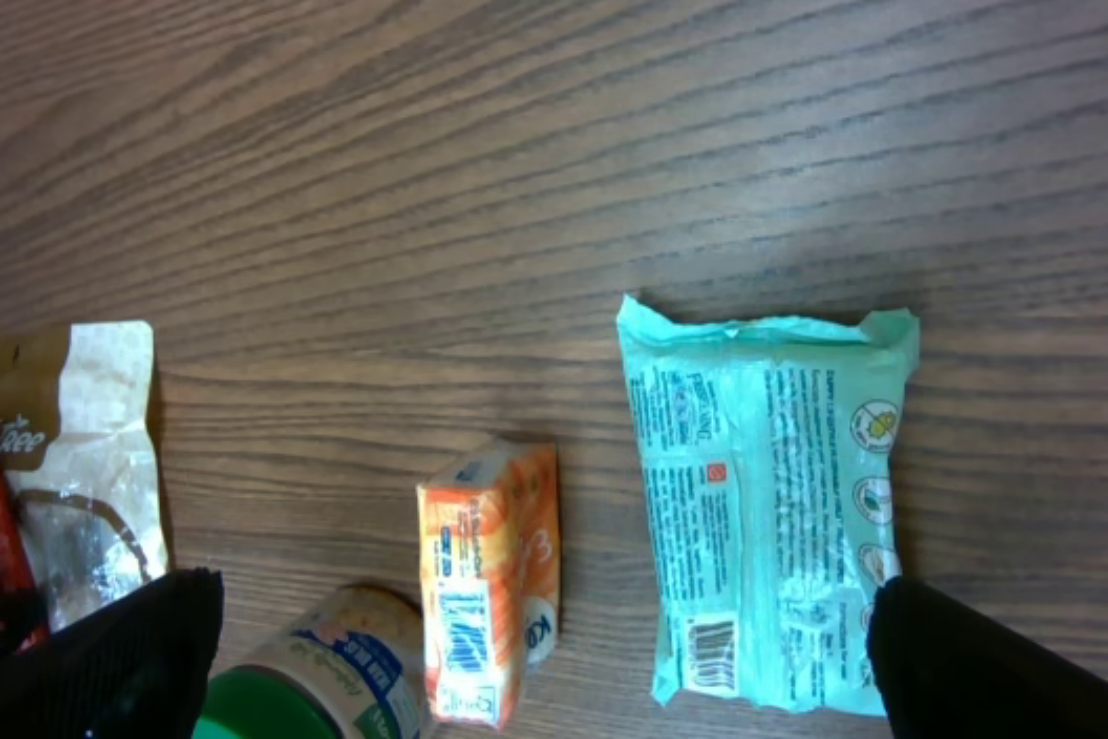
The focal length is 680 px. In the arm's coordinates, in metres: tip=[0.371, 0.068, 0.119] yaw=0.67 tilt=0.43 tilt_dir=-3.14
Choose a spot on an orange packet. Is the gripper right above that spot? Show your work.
Orange packet: pixel (492, 496)
Where the gripper would land: (673, 428)
Error right in the picture ≈ -0.045 m
Error up in the picture ≈ -0.018 m
Picture right, in the arm's axes = (cos(yaw), sin(yaw)) = (cos(0.67), sin(0.67)) = (0.784, 0.621)
Picture up, in the arm's axes = (-sin(yaw), cos(yaw)) = (-0.621, 0.784)
Move = error right × picture right + error up × picture up = -0.045 × (0.784, 0.621) + (-0.018) × (-0.621, 0.784) = (-0.024, -0.042) m
Target = tip + move = (0.371, 0.068) + (-0.024, -0.042) = (0.347, 0.026) m
Length of the move = √((-0.024)² + (-0.042)²) = 0.048 m
Lined up (within 0.02 m)? 0.048 ≥ 0.02, so no
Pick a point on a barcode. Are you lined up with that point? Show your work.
Barcode: pixel (462, 605)
Where the gripper would land: (673, 428)
Error right in the picture ≈ -0.053 m
Error up in the picture ≈ -0.050 m
Picture right, in the arm's axes = (cos(yaw), sin(yaw)) = (cos(0.67), sin(0.67)) = (0.784, 0.621)
Picture up, in the arm's axes = (-sin(yaw), cos(yaw)) = (-0.621, 0.784)
Move = error right × picture right + error up × picture up = -0.053 × (0.784, 0.621) + (-0.050) × (-0.621, 0.784) = (-0.011, -0.072) m
Target = tip + move = (0.371, 0.068) + (-0.011, -0.072) = (0.360, -0.004) m
Length of the move = √((-0.011)² + (-0.072)²) = 0.073 m
Lined up (within 0.02 m)? 0.073 ≥ 0.02, so no
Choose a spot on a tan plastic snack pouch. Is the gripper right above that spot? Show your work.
Tan plastic snack pouch: pixel (47, 389)
Where the gripper would land: (673, 428)
Error right in the picture ≈ -0.278 m
Error up in the picture ≈ -0.014 m (measured parallel to the ground, though from here the point appears above the landing spot)
Picture right, in the arm's axes = (cos(yaw), sin(yaw)) = (cos(0.67), sin(0.67)) = (0.784, 0.621)
Picture up, in the arm's axes = (-sin(yaw), cos(yaw)) = (-0.621, 0.784)
Move = error right × picture right + error up × picture up = -0.278 × (0.784, 0.621) + (-0.014) × (-0.621, 0.784) = (-0.209, -0.184) m
Target = tip + move = (0.371, 0.068) + (-0.209, -0.184) = (0.162, -0.116) m
Length of the move = √((-0.209)² + (-0.184)²) = 0.278 m
Lined up (within 0.02 m)? 0.278 ≥ 0.02, so no
